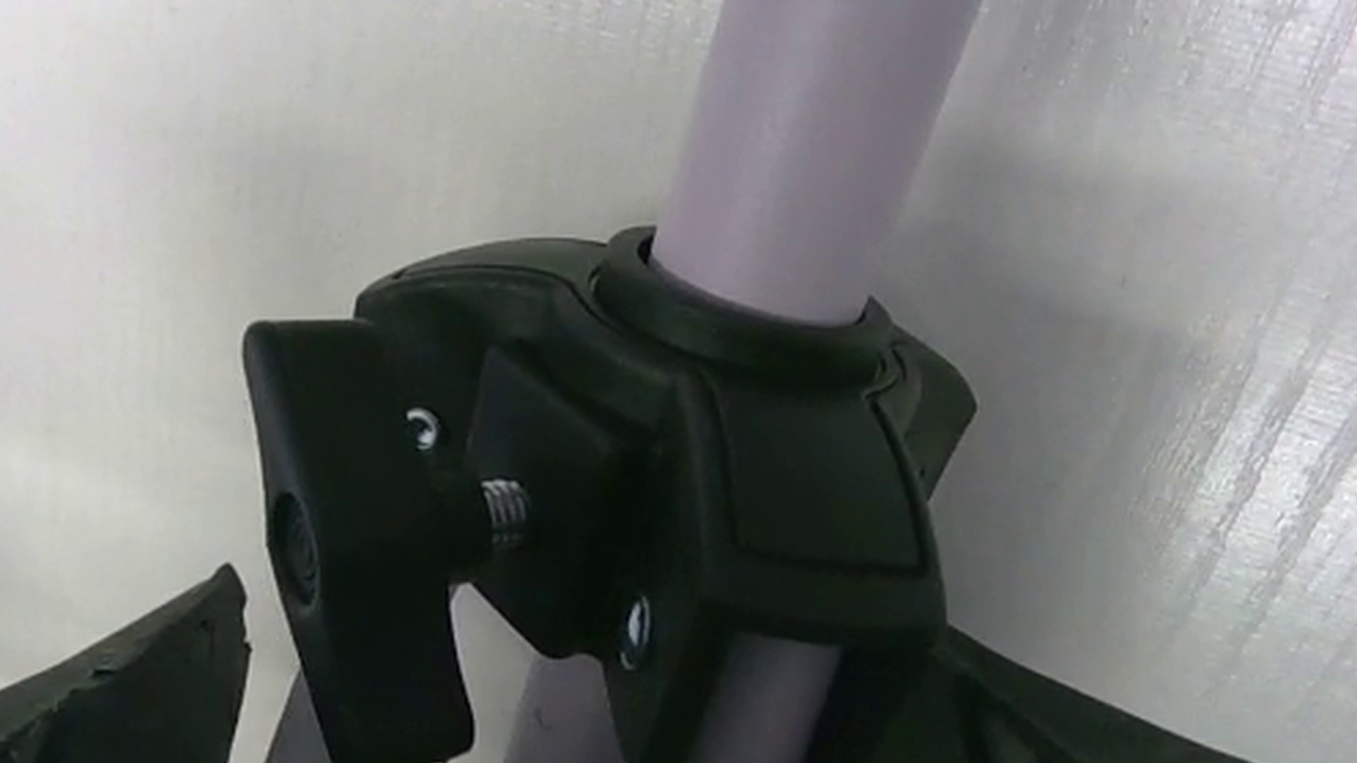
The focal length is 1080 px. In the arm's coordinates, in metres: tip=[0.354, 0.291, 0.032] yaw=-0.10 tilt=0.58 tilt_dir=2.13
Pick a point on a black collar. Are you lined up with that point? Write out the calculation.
Black collar: pixel (753, 488)
Spot straight below the gripper: (585, 546)
Gap right in the image: about 0.038 m
Gap up in the image: about 0.043 m
Image right, in the arm's axes = (cos(yaw), sin(yaw)) = (cos(-0.10), sin(-0.10)) = (0.995, -0.100)
Image up, in the arm's axes = (-sin(yaw), cos(yaw)) = (0.100, 0.995)
Move = gap right * image right + gap up * image up = 0.038 * (0.995, -0.100) + 0.043 * (0.100, 0.995) = (0.042, 0.039) m
Target = tip + move = (0.354, 0.291) + (0.042, 0.039) = (0.396, 0.330) m
Distance to move = sqrt(0.042^2 + 0.039^2) = 0.057 m
Lined up (within 0.02 m)? 0.057 >= 0.02, so no
